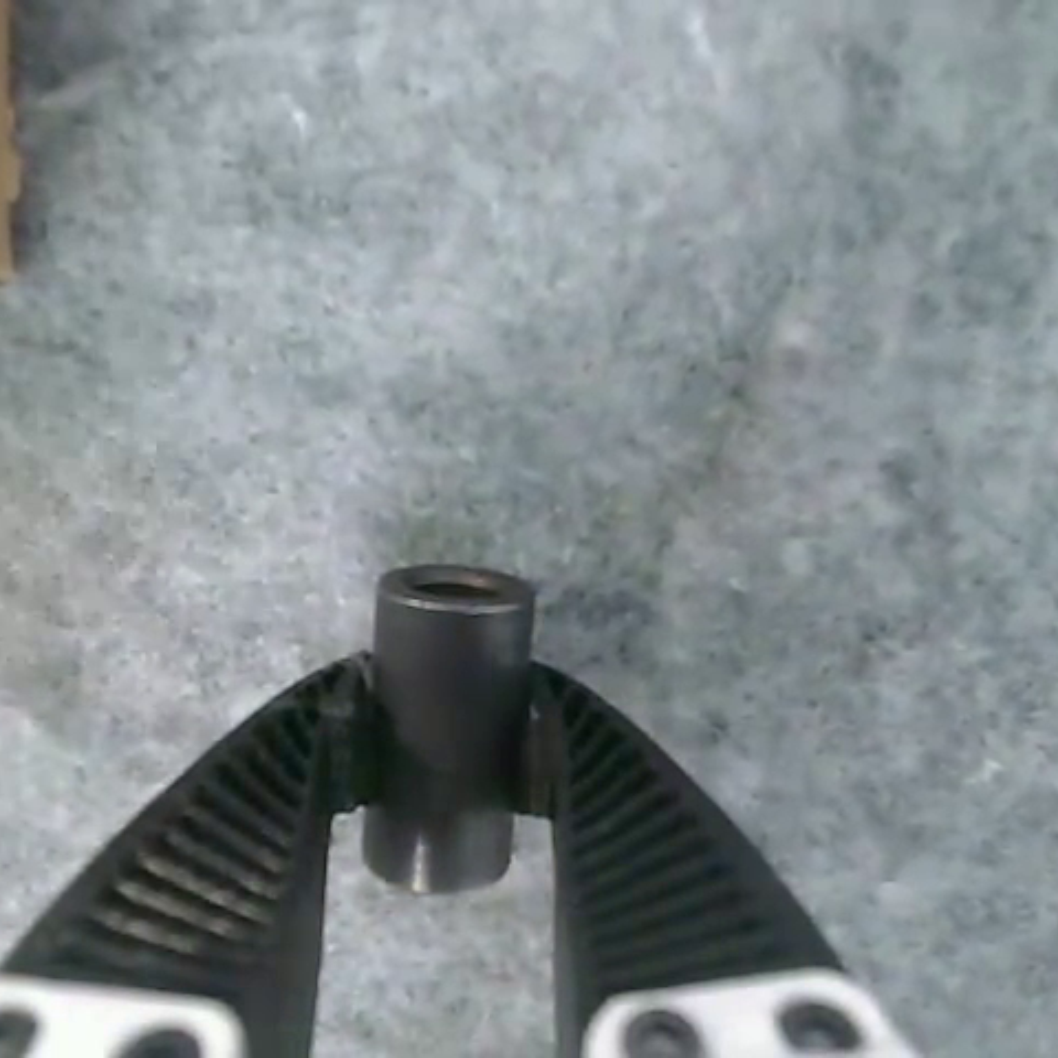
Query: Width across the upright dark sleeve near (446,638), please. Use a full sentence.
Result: The breadth of the upright dark sleeve near (446,638) is about 1.6 cm.
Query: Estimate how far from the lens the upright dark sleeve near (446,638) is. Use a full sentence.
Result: The camera is separated from the upright dark sleeve near (446,638) by 11.1 cm.
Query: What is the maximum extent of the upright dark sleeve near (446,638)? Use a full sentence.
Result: At its longest, the upright dark sleeve near (446,638) measures roughly 3.9 cm.
